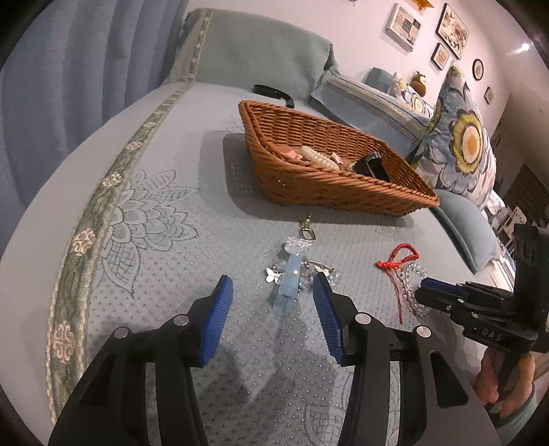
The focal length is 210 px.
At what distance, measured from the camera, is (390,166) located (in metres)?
0.331

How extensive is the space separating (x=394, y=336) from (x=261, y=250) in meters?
0.119

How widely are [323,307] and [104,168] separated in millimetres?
266

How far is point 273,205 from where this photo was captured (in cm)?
21.1

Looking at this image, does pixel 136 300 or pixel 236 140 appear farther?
pixel 236 140

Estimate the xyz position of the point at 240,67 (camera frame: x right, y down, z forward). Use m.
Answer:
(-0.162, -0.770, 0.795)

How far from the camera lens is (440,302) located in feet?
0.456

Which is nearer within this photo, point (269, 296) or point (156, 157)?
point (269, 296)

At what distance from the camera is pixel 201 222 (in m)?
0.169

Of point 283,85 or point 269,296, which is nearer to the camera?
point 269,296

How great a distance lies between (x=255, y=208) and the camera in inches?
7.89

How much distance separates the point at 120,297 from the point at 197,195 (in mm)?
118

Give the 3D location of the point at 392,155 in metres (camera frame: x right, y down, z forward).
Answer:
(0.217, -0.133, 0.330)

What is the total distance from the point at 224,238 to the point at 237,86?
97.7 centimetres

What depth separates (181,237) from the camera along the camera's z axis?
0.501 ft

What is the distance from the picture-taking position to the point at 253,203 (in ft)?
0.671

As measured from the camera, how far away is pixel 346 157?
0.345 m

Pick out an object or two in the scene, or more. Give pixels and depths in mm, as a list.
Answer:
- pale blue charm keychain (290, 274): 142 mm
